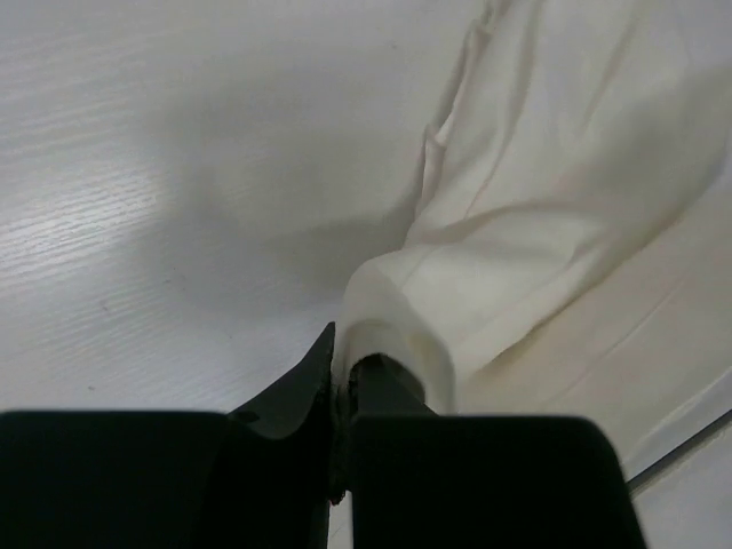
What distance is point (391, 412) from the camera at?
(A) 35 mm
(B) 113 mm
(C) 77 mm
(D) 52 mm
(C) 77 mm
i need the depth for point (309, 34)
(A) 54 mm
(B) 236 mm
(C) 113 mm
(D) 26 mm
(B) 236 mm
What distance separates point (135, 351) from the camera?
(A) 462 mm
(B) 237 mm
(B) 237 mm
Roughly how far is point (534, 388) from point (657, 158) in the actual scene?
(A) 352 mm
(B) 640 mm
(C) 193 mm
(C) 193 mm
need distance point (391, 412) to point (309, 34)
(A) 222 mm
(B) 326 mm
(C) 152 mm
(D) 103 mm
(A) 222 mm
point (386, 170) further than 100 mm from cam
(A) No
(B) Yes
(B) Yes
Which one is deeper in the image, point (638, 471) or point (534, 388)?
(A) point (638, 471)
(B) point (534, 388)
(A) point (638, 471)
